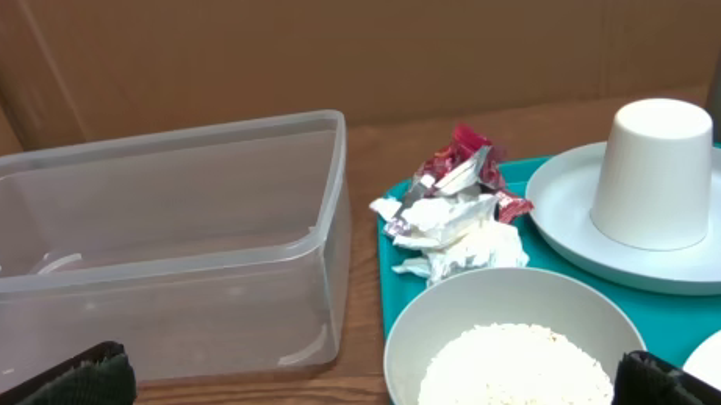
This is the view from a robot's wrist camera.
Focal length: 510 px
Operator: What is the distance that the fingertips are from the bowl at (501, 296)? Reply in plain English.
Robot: The bowl is 211 mm away.
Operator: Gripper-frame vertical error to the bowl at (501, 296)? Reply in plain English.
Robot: The gripper should go 111 mm down.
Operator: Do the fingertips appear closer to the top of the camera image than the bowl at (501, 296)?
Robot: No.
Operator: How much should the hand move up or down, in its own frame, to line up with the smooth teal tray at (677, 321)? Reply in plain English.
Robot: Move the gripper 127 mm down.
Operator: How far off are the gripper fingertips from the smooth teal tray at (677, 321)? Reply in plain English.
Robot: I'd put it at 272 mm.
